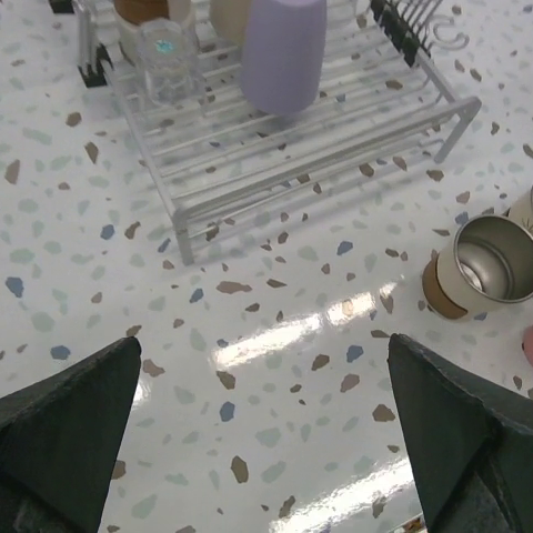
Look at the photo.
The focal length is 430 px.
Seen from the wrist camera, if the arm fetches the beige cup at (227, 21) and brings it back to the gripper's starting point, is the trip back a move to the left?
Answer:
no
From the camera's view, which way would the beige cup have to be slid to move it toward the gripper, right or left?
Answer:
right
